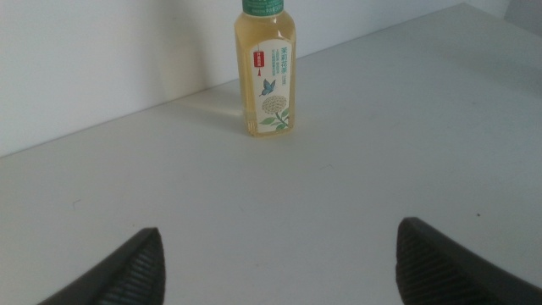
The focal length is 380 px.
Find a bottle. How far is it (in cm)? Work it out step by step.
Location: (264, 26)
Opposite edges: (238, 68), (294, 68)
Span in the image = 294 - 238 = 56 px
Actual span ≈ 6.0 cm
Depth = focal length × actual span / span in the image = 380 × 6.0 / 56 = 40.7 cm
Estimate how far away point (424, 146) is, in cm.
45.2
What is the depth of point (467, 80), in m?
0.54
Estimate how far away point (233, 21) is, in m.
0.50
